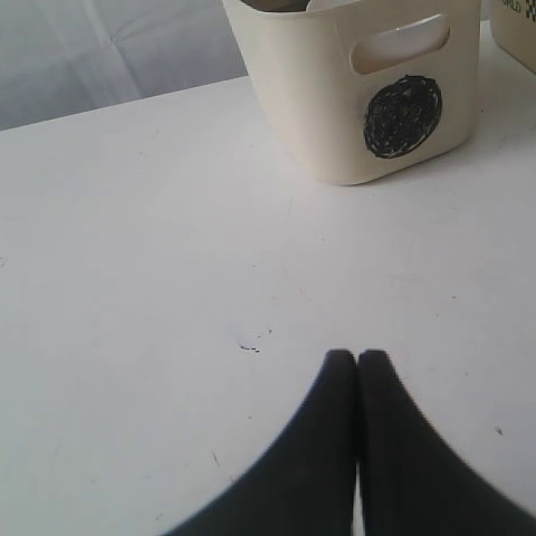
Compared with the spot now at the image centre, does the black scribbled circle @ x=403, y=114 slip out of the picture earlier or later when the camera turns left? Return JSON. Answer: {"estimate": "earlier"}
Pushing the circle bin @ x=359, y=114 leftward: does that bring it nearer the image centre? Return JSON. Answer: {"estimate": "yes"}
